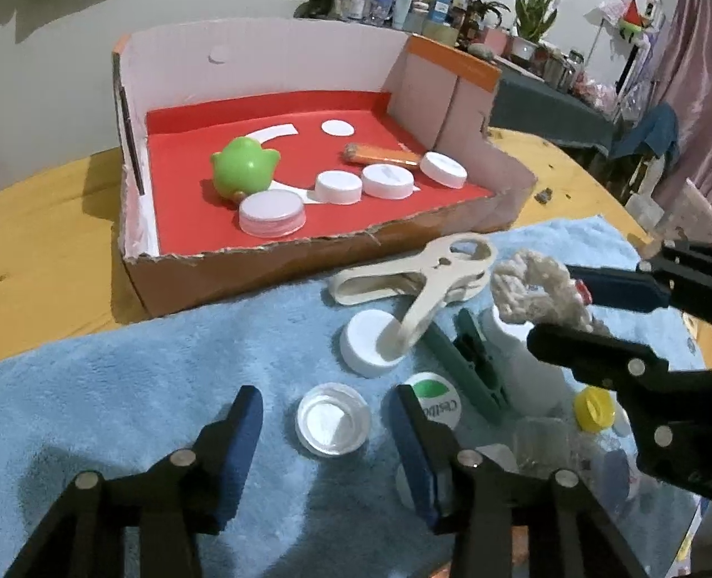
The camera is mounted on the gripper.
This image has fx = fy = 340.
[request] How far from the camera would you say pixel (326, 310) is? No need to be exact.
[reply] From the lens, pixel (326, 310) is about 17 cm away.
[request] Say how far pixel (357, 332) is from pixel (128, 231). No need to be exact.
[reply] The estimated distance from pixel (128, 231) to pixel (357, 332) is 12 cm.
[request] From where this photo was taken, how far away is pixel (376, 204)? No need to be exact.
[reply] Pixel (376, 204) sits 23 cm from the camera.
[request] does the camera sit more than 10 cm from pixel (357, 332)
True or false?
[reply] True.
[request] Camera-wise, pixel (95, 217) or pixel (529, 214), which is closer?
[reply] Checking pixel (95, 217) against pixel (529, 214), the one with less depth is pixel (95, 217).
